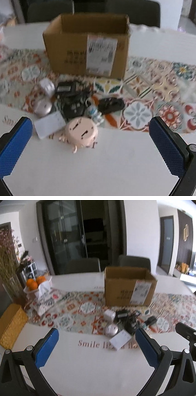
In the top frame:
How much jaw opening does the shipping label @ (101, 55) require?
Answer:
The shipping label @ (101, 55) is approximately 7.7 cm in width.
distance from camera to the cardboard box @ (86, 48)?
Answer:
The cardboard box @ (86, 48) is at a depth of 36.9 cm.
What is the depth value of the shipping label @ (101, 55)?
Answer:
Relative to the camera, the shipping label @ (101, 55) sits at a depth of 37.9 cm.
